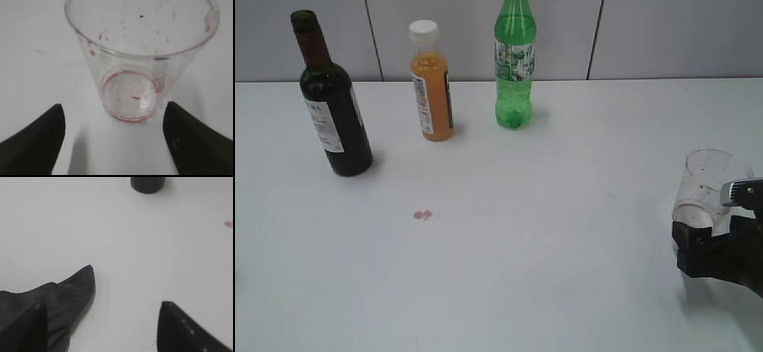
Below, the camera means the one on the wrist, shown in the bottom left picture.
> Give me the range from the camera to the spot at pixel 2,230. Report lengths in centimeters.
40.6
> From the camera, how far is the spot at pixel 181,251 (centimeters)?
39.3
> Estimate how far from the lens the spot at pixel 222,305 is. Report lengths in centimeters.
34.8
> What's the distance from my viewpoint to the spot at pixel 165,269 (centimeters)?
37.4
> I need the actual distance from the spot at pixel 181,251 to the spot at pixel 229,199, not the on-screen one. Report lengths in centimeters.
13.9
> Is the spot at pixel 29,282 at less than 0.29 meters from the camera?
no
